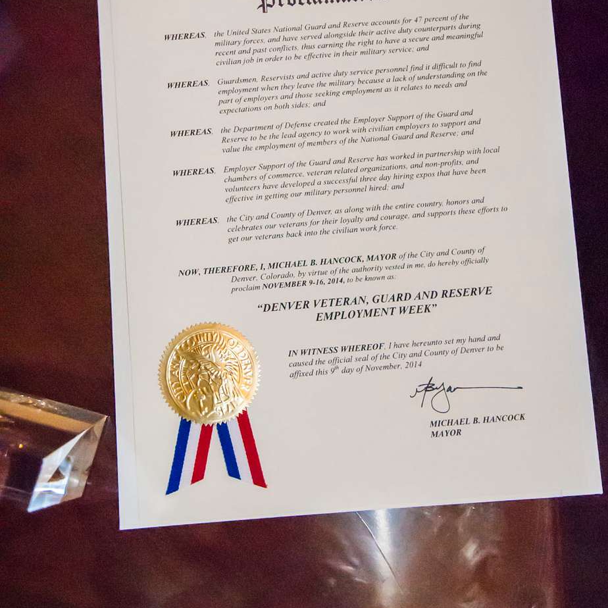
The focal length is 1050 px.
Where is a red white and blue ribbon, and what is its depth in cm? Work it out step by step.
Position in the image: (229, 447)
Opposite edges: (174, 456), (256, 447)
Apparent size = √((256 − 174)² + (456 − 447)²) = 82 px
True size ≈ 4.9 cm
Distance from the camera = focal length × true size / apparent size = 1050 × 4.9 / 82 = 62.7 cm
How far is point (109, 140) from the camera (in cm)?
63.6
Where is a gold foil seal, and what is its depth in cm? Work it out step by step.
Position in the image: (208, 374)
Opposite edges: (180, 416), (237, 331)
Apparent size = √((237 − 180)² + (416 − 331)²) = 102 px
True size ≈ 6.1 cm
Distance from the camera = focal length × true size / apparent size = 1050 × 6.1 / 102 = 62.8 cm
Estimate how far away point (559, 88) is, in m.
0.65
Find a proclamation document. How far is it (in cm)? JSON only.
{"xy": [337, 164], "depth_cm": 63.8}
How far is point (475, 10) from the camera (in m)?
0.65
